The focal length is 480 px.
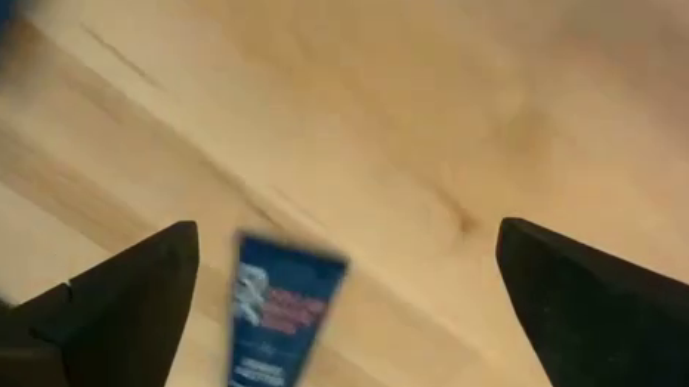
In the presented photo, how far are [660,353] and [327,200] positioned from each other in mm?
124

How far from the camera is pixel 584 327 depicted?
0.275ft

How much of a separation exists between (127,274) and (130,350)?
0.012 metres

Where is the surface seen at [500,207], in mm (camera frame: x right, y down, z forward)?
(55, 5, 175)

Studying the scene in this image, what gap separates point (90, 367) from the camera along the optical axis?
6.2cm

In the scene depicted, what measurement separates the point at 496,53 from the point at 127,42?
12.3 centimetres

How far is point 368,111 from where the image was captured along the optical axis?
163 millimetres

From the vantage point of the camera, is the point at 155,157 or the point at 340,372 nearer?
the point at 155,157

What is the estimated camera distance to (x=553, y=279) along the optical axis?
0.297 ft

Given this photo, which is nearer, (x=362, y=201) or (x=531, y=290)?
(x=531, y=290)

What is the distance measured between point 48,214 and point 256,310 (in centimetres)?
9.8

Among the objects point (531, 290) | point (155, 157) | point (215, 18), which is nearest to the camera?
point (531, 290)

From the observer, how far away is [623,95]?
6.02 inches

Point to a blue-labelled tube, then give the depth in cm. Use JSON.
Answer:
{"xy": [275, 322], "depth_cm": 20.9}

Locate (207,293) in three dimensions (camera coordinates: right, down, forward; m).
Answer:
(-0.059, 0.043, 0.208)

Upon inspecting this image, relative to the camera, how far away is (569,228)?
176mm

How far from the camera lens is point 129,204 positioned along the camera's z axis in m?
0.191

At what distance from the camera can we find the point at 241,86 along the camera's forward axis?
0.163m
